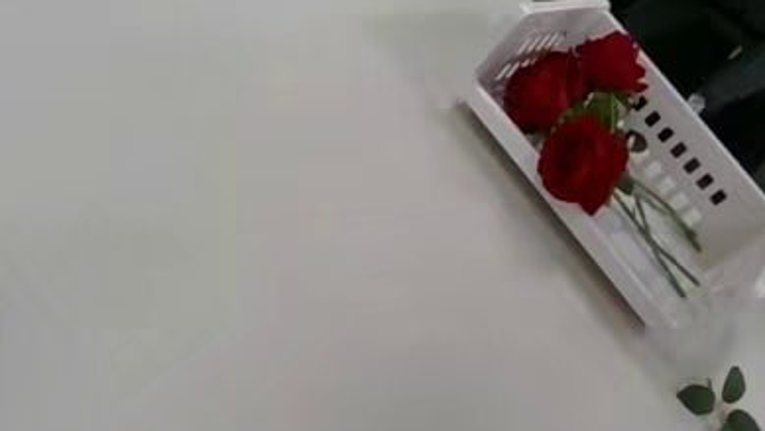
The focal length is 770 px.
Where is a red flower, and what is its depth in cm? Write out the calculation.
Pixel: (618, 60)
Edge pixels: (605, 37), (618, 91)
Apparent size = sqrt((618 - 605)^2 + (91 - 37)^2) = 56 px
True size: about 6.0 cm
Distance from the camera = focal length * true size / apparent size = 770 * 6.0 / 56 = 82.5 cm
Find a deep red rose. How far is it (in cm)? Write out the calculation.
Pixel: (583, 160)
Edge pixels: (547, 139), (617, 183)
Apparent size = sqrt((617 - 547)^2 + (183 - 139)^2) = 83 px
True size: about 8.0 cm
Distance from the camera = focal length * true size / apparent size = 770 * 8.0 / 83 = 74.2 cm
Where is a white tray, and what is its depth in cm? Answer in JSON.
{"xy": [756, 231], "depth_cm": 92.7}
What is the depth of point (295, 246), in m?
0.543
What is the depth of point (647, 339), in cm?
77.2
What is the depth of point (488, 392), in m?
0.579
